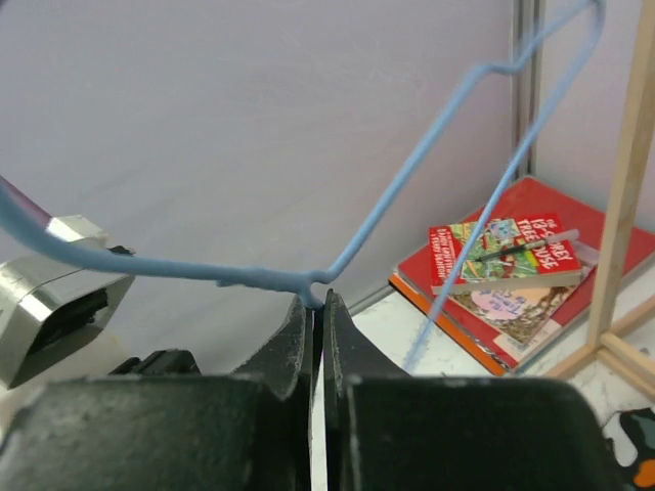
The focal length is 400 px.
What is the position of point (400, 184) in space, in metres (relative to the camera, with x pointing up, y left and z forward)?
(0.098, -0.118, 0.633)

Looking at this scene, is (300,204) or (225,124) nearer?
(225,124)

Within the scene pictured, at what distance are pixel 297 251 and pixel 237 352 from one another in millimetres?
217

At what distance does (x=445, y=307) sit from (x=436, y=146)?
25.8cm

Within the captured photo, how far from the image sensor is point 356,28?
49.9 cm

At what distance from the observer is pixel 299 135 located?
53.8 cm

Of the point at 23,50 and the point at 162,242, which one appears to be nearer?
the point at 23,50

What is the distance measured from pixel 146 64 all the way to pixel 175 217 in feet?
0.607

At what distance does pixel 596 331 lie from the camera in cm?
47.4

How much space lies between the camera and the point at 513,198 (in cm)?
69.3

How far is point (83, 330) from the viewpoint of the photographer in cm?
18.0

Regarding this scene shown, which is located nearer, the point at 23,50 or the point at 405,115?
the point at 23,50

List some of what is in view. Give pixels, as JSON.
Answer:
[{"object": "hanger", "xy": [257, 274]}]

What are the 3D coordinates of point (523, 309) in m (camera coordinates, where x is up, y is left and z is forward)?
(-0.087, -0.273, 0.550)

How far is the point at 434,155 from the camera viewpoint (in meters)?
0.655

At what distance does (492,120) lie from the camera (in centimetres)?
67.1

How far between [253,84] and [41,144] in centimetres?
23.8

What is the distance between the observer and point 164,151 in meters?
0.474
